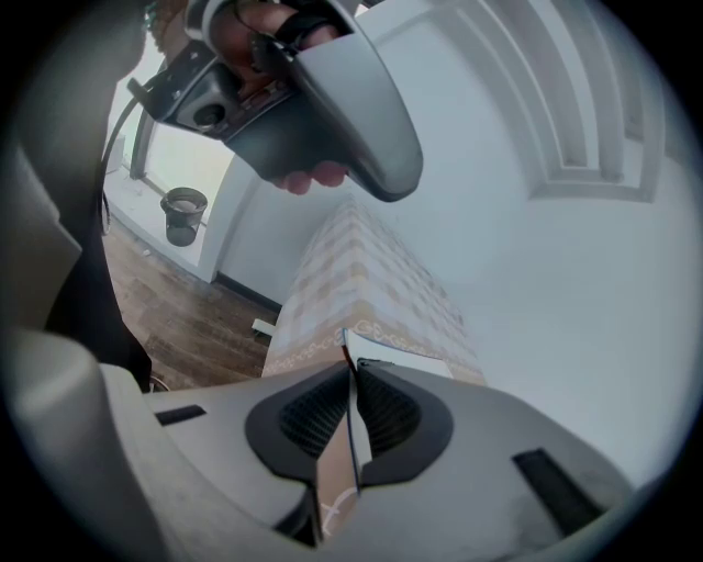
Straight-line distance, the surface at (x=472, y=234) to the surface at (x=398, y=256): 55.2 cm.
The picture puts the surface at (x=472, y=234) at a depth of 70.0 cm.
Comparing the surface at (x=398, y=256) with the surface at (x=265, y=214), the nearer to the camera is the surface at (x=398, y=256).
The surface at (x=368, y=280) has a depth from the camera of 22.6 cm.
